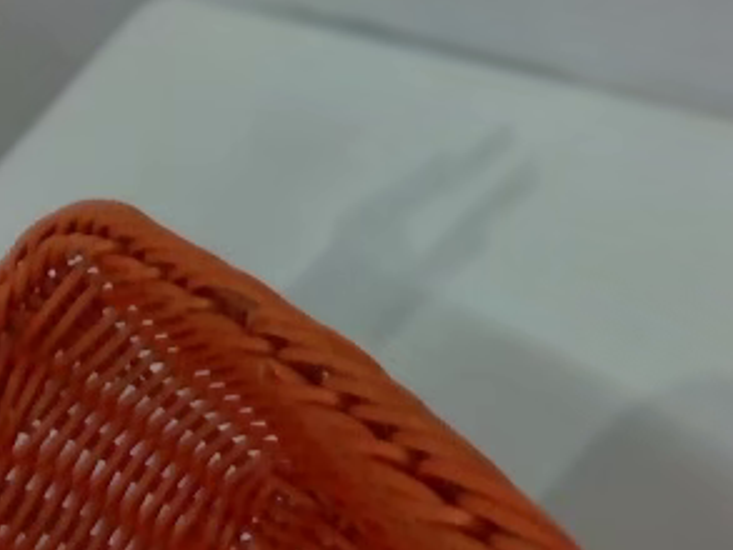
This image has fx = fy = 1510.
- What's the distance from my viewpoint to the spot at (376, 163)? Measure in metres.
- about 0.64 m
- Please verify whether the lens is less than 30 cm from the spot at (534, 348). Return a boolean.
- false
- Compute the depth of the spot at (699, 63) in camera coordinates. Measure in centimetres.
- about 52 cm
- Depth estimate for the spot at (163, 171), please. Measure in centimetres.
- about 75 cm
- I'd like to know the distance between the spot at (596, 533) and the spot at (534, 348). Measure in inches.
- about 3 in
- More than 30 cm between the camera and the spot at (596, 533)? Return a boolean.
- true
